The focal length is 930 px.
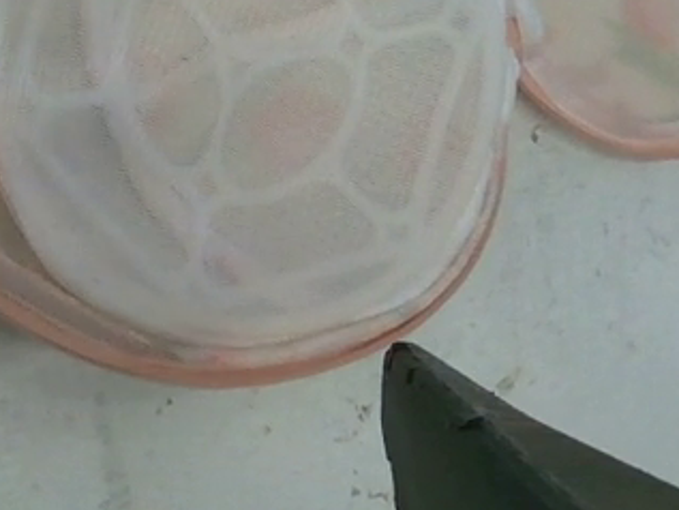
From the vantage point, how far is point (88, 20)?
8.58 inches

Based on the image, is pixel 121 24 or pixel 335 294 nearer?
pixel 121 24

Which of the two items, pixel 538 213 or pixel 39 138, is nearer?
pixel 39 138

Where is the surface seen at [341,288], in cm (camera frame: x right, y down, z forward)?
(0.0, 0.9, 25.2)

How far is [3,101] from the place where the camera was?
200mm

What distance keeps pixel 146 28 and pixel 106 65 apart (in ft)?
0.05

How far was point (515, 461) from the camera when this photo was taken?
0.316 feet

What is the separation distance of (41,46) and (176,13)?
0.129 feet

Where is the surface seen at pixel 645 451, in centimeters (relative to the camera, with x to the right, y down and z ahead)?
(10.8, 7.1, 35.7)

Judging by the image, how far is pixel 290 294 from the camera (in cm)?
24.7

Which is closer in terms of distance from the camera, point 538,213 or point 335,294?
point 335,294

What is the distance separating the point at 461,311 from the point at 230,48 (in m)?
0.12

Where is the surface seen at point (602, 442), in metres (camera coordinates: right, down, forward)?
(0.090, 0.066, 0.345)

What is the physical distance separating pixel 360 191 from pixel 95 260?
0.08 meters

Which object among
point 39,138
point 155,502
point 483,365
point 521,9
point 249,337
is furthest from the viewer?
point 483,365

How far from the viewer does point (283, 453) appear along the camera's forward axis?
0.905 feet

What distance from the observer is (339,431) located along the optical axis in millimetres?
285

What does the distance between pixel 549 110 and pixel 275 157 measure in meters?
0.10

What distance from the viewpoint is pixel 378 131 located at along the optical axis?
0.863 ft

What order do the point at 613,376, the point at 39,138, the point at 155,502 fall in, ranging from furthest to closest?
the point at 613,376 > the point at 155,502 > the point at 39,138

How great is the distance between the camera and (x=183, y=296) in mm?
230

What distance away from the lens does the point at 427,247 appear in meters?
0.26

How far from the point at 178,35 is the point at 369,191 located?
0.222 ft
